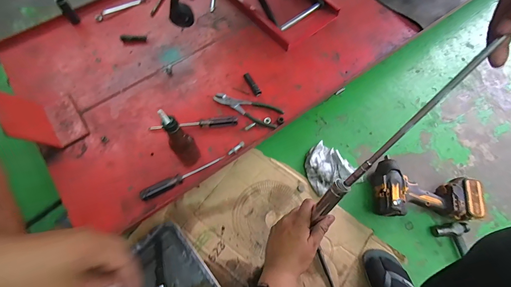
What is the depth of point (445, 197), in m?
0.706
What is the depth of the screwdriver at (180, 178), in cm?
64.4
